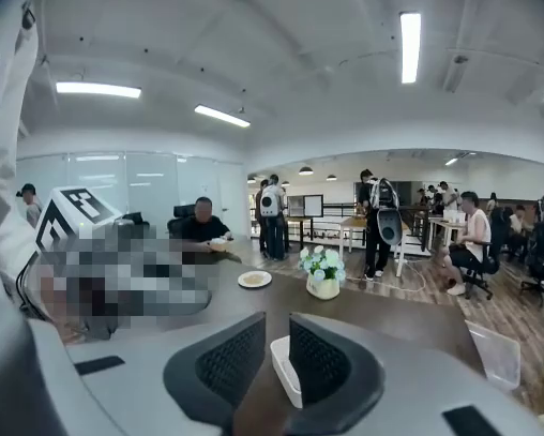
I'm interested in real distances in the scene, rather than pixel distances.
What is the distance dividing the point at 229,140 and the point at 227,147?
0.774 feet

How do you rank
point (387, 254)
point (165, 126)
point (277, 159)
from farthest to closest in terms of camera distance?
point (277, 159)
point (165, 126)
point (387, 254)

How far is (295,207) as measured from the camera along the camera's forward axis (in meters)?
3.44

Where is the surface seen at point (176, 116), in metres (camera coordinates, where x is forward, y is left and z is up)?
(3.256, 2.242, 2.435)

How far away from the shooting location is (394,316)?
361 mm

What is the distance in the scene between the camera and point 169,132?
10.496 ft

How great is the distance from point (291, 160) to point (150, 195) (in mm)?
3376

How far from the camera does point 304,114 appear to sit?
3.74 meters

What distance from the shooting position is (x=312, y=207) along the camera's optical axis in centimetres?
315.4

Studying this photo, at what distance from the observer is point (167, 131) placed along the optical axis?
315.7 centimetres

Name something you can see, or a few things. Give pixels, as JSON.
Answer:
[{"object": "holder", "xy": [284, 371]}]

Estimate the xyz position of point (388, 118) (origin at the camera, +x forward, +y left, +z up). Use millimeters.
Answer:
(2667, -2342, 2125)

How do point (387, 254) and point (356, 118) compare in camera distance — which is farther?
point (356, 118)

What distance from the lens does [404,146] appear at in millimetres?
2572

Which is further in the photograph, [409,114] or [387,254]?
[409,114]

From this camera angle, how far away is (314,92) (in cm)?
328.4

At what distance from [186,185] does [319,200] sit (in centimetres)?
296.3

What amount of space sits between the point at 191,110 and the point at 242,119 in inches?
56.29
